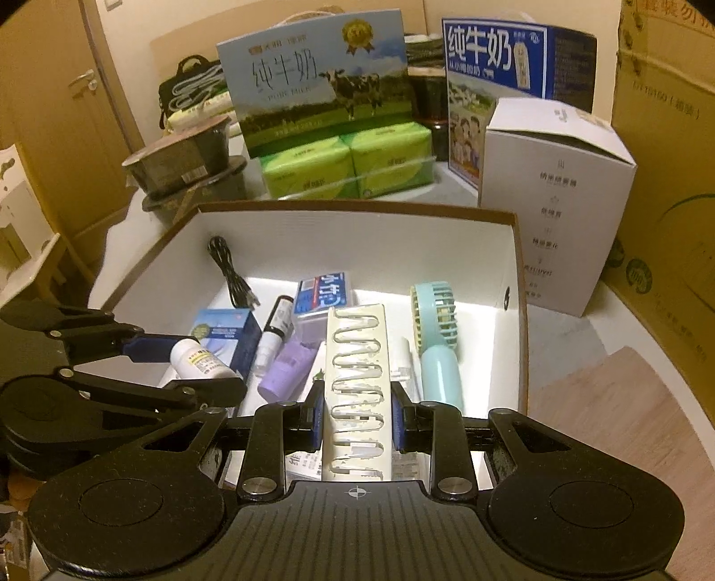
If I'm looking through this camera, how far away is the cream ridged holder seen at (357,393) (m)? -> 0.123 metres
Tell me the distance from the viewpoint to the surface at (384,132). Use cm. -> 46.9 centimetres
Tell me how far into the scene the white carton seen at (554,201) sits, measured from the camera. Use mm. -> 236 millimetres
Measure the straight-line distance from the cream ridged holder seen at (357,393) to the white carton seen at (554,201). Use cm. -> 23.7 centimetres
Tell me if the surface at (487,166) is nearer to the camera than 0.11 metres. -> no
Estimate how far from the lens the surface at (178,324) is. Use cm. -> 35.2 centimetres
